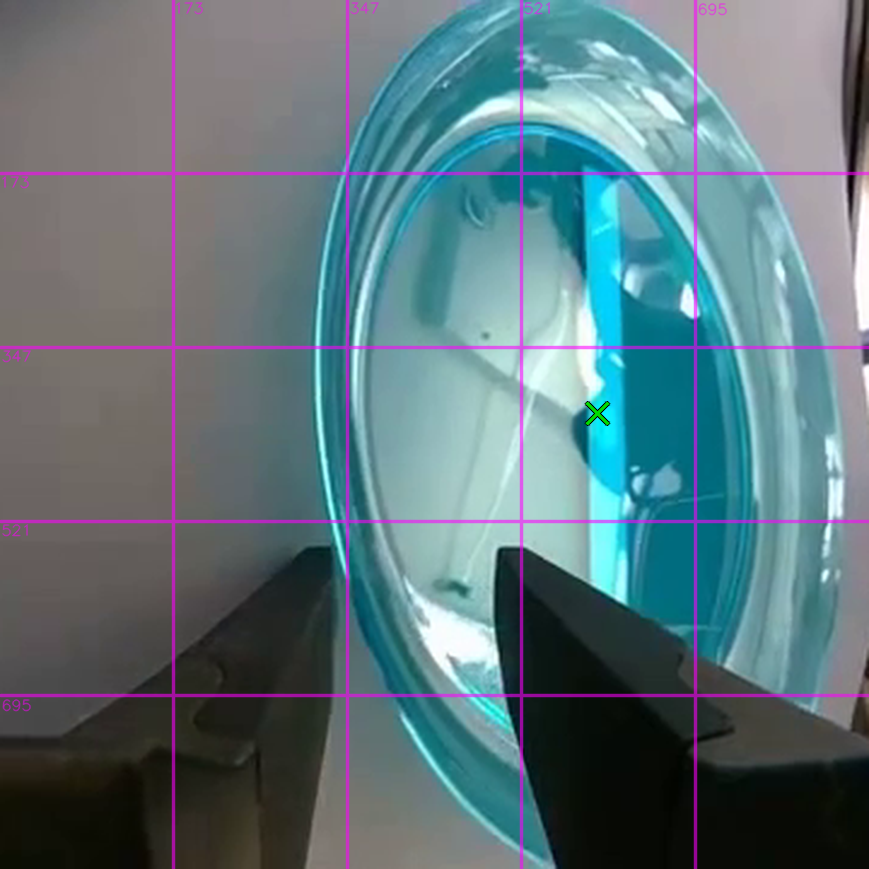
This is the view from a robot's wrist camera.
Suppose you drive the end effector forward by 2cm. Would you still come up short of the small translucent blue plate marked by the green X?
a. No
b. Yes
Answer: b
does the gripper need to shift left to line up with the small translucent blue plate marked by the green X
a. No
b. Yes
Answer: a
